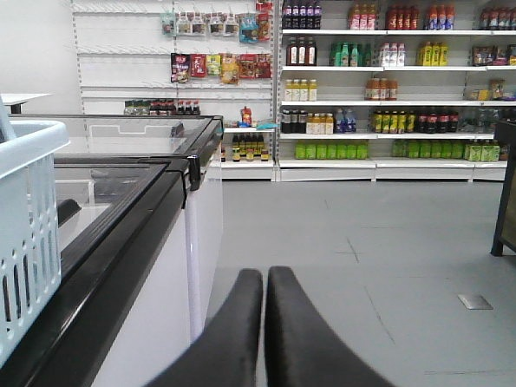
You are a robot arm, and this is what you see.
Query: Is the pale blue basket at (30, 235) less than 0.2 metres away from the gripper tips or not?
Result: no
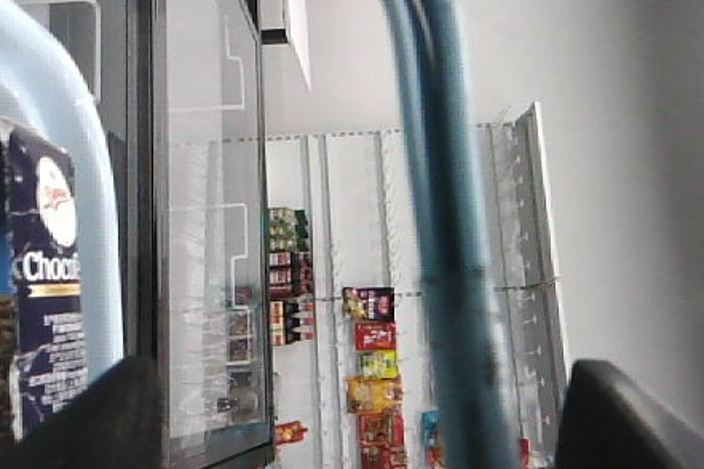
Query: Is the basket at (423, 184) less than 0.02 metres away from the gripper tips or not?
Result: no
